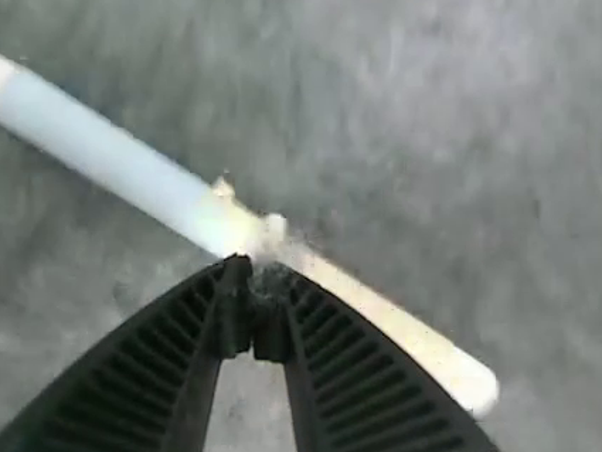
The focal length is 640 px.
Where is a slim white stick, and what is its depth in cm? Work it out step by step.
Location: (6, 91)
Edge pixels: (201, 247), (233, 194)
Size in pixels = sqrt((233 - 201)^2 + (247 - 194)^2) = 62 px
Real size: about 1.4 cm
Distance from the camera = focal length * real size / size in pixels = 640 * 1.4 / 62 = 14.5 cm
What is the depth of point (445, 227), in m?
0.15
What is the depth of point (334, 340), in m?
0.11
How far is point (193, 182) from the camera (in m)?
0.14
